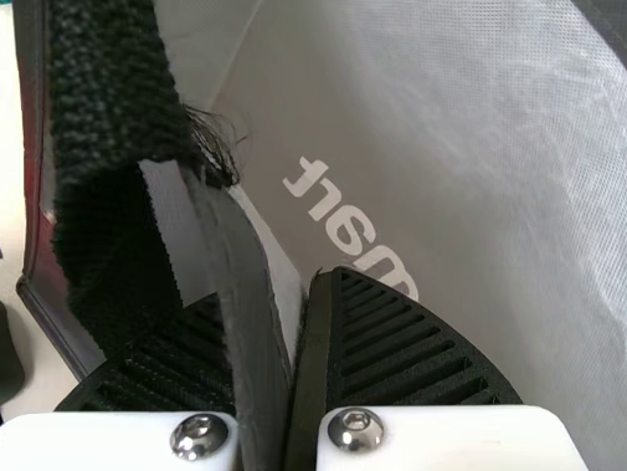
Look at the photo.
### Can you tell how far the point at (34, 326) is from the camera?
42.0 cm

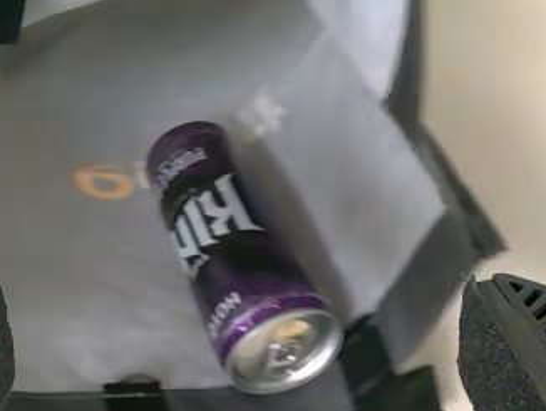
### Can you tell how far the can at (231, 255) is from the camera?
29.7 cm

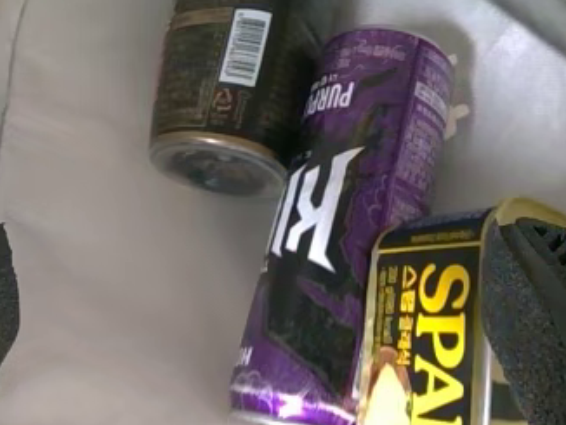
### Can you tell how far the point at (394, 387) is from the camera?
21.6 cm

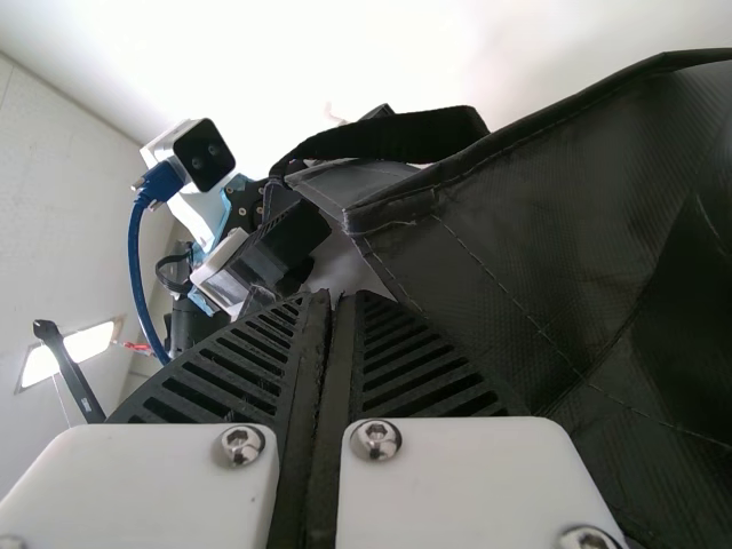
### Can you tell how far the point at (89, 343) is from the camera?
282.3 cm

